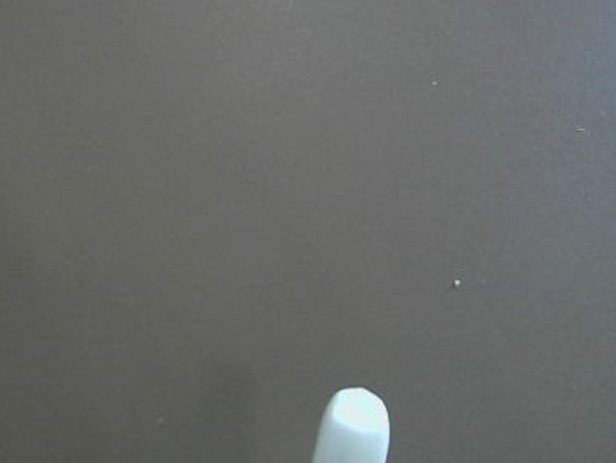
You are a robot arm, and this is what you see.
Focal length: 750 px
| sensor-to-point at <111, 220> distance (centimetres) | 27.7 |
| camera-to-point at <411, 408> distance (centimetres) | 25.6 |
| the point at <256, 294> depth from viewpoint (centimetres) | 26.8 |
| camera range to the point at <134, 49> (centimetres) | 29.8 |
